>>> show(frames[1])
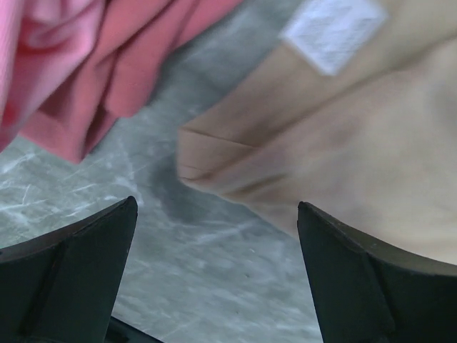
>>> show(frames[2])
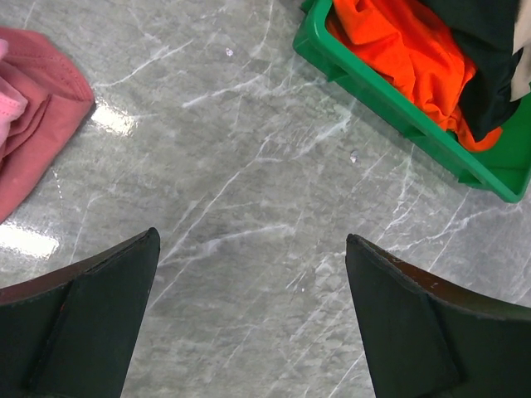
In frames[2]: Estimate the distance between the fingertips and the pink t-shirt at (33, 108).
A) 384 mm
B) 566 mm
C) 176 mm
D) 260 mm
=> C)
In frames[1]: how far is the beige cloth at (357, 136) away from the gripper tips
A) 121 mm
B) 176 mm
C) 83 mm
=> C)
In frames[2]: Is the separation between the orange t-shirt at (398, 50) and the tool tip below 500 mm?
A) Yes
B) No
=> A)
